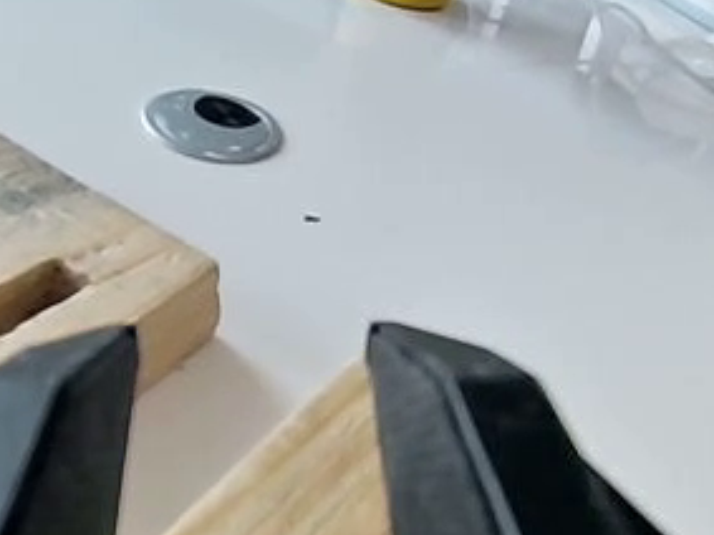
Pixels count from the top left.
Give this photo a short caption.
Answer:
Gripper above wooden pieces on a white surface
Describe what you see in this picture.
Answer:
Two dark gripper fingers reach over a white surface with pale wooden pieces, a round grey fitting with a dark hole, and some clear transparent items in the background.
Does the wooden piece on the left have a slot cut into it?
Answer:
Yes, there is a slot cut into its top.
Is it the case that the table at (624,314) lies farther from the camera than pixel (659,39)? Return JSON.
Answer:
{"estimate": false}
